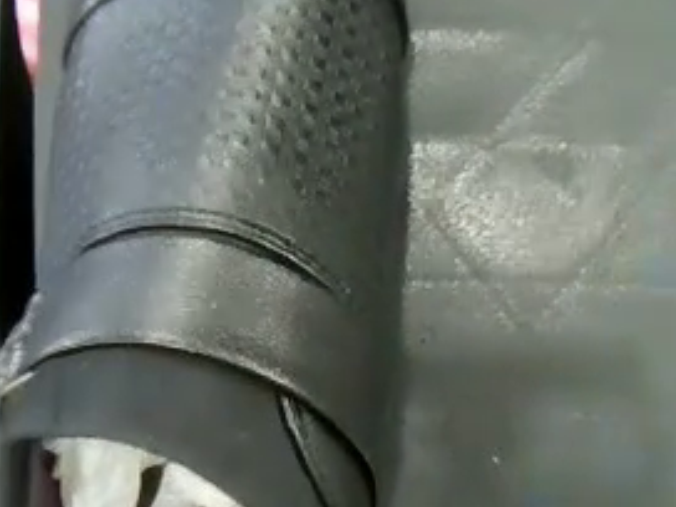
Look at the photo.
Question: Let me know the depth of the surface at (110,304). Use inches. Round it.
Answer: 6 inches

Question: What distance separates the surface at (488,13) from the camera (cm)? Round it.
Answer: 23 centimeters

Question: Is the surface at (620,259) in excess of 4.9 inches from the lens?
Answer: yes

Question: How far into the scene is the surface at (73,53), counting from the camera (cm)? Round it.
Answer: 21 centimeters

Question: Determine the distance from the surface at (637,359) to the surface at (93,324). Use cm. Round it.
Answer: 14 centimeters

